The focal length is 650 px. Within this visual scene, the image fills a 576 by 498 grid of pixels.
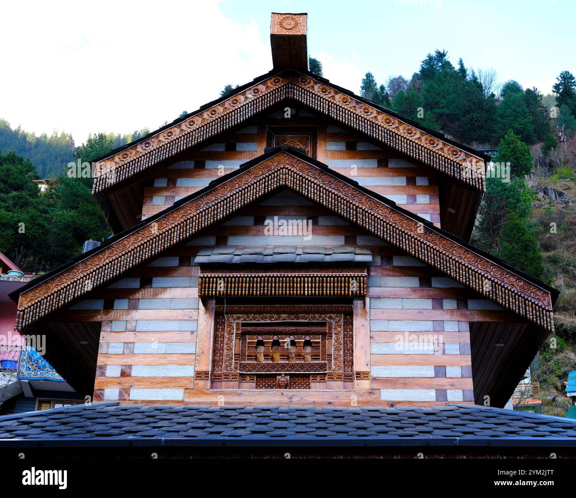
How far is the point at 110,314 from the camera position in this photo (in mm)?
9828

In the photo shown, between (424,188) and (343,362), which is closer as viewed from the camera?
(343,362)

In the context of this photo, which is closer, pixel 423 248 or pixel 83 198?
pixel 423 248

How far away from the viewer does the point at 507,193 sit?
53312mm

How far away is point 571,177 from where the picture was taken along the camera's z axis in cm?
7788

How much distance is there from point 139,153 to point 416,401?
6376mm

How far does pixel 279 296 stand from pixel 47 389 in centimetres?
2325

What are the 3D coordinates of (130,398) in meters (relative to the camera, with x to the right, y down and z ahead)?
(-2.24, 2.13, 9.26)

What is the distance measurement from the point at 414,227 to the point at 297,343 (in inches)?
94.6

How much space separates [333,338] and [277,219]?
7.15ft

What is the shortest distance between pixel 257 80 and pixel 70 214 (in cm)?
3947

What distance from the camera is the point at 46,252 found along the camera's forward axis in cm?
4762

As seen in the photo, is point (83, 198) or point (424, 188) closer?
point (424, 188)

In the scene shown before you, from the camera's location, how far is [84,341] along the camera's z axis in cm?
1083

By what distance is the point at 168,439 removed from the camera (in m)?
6.81

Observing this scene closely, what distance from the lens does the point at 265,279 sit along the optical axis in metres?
9.62

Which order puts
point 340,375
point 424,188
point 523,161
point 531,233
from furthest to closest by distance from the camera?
point 523,161 > point 531,233 > point 424,188 > point 340,375

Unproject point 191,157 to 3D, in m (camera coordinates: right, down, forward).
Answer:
(-1.81, -1.71, 12.20)

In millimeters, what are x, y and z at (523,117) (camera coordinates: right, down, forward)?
(28614, -15993, 79188)

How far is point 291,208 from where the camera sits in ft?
34.5

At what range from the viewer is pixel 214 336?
9.66 m

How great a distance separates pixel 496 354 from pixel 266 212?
14.8 feet

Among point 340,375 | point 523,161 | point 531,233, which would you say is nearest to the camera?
point 340,375
